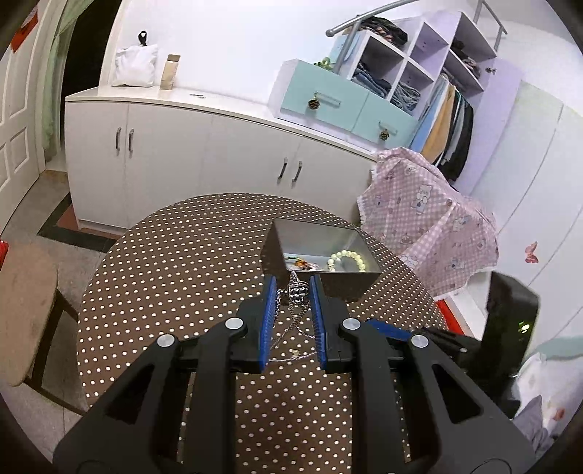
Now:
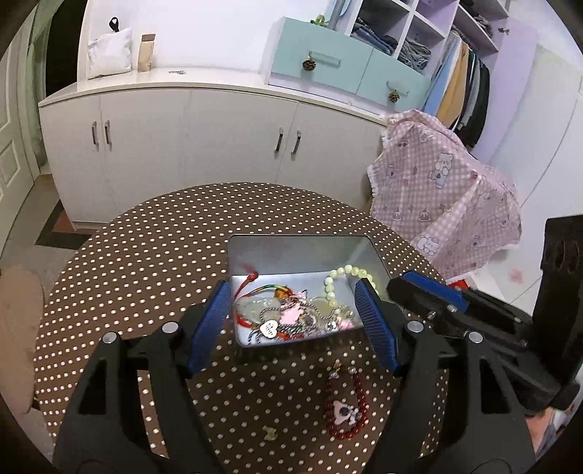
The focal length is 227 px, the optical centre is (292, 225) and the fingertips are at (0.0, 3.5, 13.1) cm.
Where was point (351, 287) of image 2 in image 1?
[344, 268]
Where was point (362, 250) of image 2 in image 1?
[354, 239]
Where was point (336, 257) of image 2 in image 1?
[335, 246]
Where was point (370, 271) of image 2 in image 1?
[359, 254]
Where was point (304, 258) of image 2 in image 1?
[314, 245]
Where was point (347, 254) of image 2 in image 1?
[344, 242]
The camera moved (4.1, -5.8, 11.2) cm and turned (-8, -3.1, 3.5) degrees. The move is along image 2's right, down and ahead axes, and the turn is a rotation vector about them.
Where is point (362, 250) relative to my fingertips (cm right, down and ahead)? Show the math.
In image 1: (354, 239)
Lens distortion: small
Corrected for the turn = (354, 239) rotated by (8, 3.1, -3.5) degrees = (367, 203)
Shift in y = 203 - 250 = -47 px
Pixels from centre = 203 - 225 = -22 px
Depth = (focal length * move down - pixels from centre * move ahead) / shift = (227 * (-5.8) - (-22) * 11.2) / (-47) = (-1316.6 - (-246.4)) / (-47) = -1070.2 / (-47) = 22.8 cm
Right of the camera ~ 7.3 cm
Down from the camera ~ 2.5 cm
Offset = (right, down, depth) - fingertips = (7.3, 2.5, 22.8) - (0.0, 3.5, 13.1) = (7.3, -1.0, 9.7) cm
Would the fingertips close on that exact spot? no
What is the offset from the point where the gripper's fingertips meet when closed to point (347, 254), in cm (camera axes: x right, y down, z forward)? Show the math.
In image 1: (344, 242)
Lens distortion: small
Corrected for the turn = (344, 242) rotated by (8, 3.1, -3.5) degrees = (357, 207)
Shift in y = 207 - 254 = -47 px
Pixels from centre = 207 - 225 = -18 px
Depth = (focal length * move down - pixels from centre * move ahead) / shift = (227 * (-5.8) - (-18) * 11.2) / (-47) = (-1316.6 - (-201.6)) / (-47) = -1115 / (-47) = 23.7 cm
Right of the camera = (x - centre x) * depth / focal length = (347 - 292) * 23.7 / 227 = 5.7 cm
Down from the camera = (y - centre y) * depth / focal length = (254 - 225) * 23.7 / 227 = 3.0 cm
Offset = (right, down, depth) - fingertips = (5.7, 3.0, 23.7) - (0.0, 3.5, 13.1) = (5.7, -0.5, 10.6) cm
Would the fingertips close on that exact spot? no
